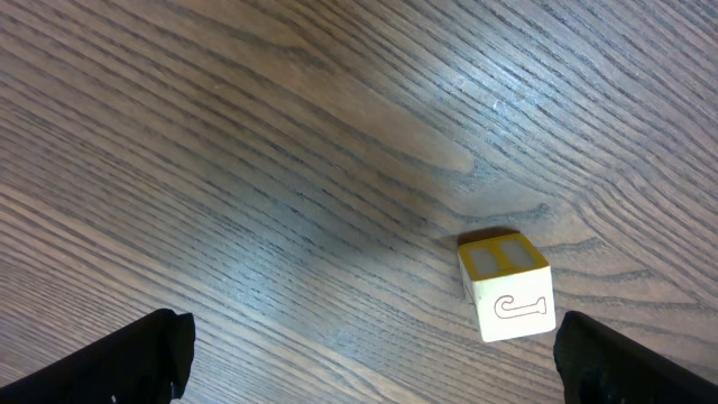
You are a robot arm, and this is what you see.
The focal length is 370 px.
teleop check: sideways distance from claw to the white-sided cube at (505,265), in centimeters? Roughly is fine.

Right: 6 centimeters.

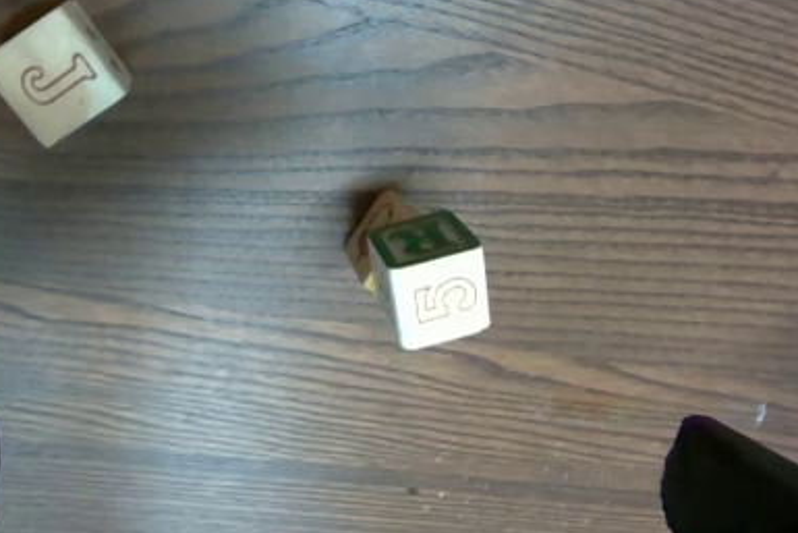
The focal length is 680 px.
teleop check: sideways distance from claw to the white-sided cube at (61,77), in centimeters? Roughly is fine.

Left: 7 centimeters.

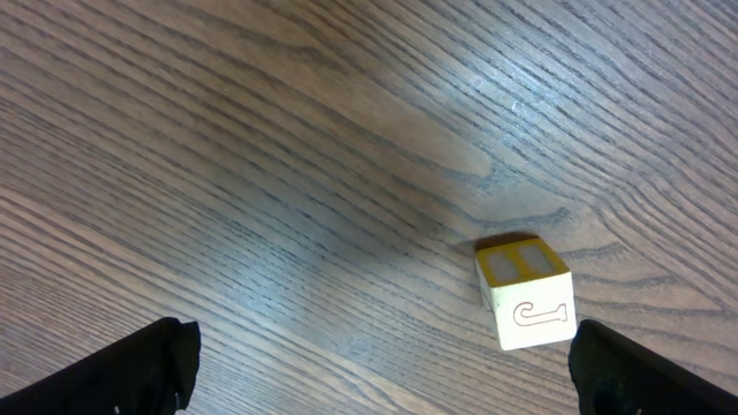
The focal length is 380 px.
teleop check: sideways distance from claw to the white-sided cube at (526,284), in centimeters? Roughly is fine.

Right: 6 centimeters.

